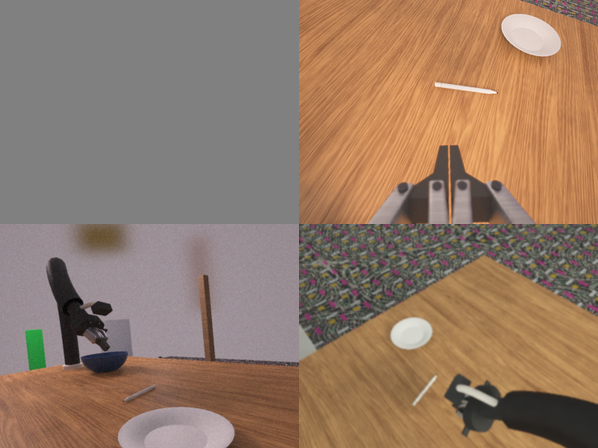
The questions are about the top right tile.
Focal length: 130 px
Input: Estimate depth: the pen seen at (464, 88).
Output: About 24 cm.
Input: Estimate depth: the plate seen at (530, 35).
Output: About 33 cm.
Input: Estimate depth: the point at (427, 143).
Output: About 20 cm.
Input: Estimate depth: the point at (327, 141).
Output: About 18 cm.
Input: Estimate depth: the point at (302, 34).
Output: About 25 cm.
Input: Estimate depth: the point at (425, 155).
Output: About 19 cm.
